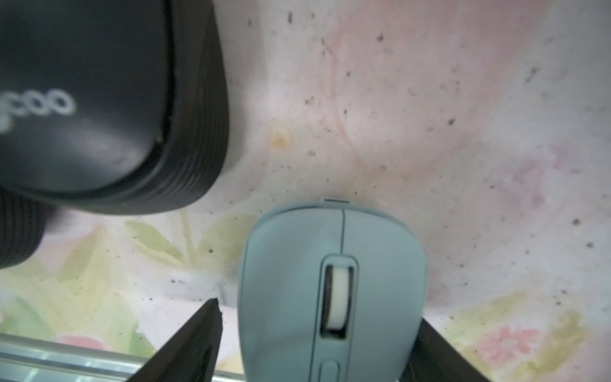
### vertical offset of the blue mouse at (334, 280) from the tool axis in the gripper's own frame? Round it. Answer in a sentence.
To line the gripper up with the blue mouse at (334, 280) in its own frame, it must move 4 centimetres up.

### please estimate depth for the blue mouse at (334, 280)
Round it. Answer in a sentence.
The range from the camera to the blue mouse at (334, 280) is 6 centimetres.

